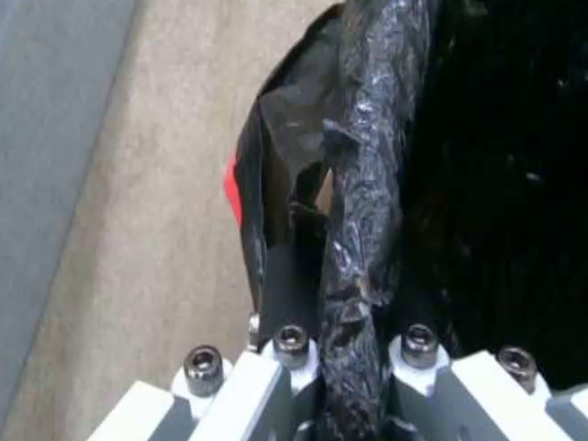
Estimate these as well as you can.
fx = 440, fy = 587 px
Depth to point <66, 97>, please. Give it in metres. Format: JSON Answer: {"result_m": 0.502}
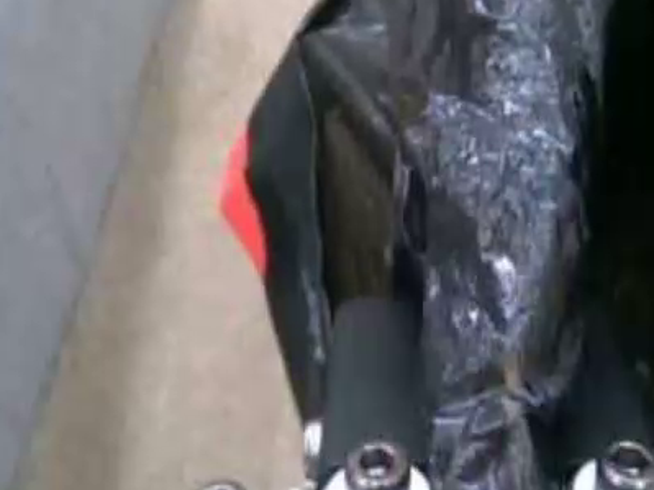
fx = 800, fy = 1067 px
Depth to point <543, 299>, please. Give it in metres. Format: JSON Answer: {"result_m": 0.099}
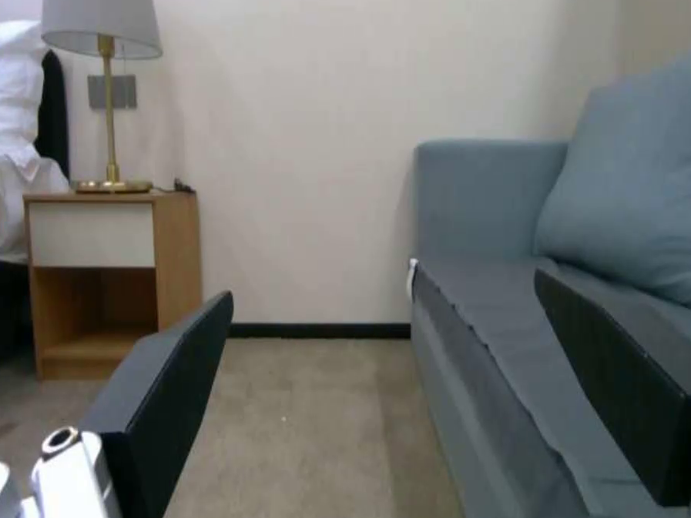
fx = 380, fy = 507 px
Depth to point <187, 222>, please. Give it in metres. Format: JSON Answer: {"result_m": 1.359}
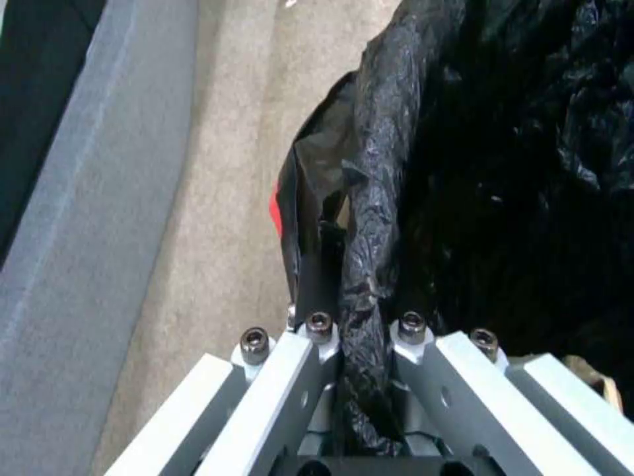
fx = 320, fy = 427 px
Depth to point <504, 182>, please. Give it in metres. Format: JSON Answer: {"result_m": 0.207}
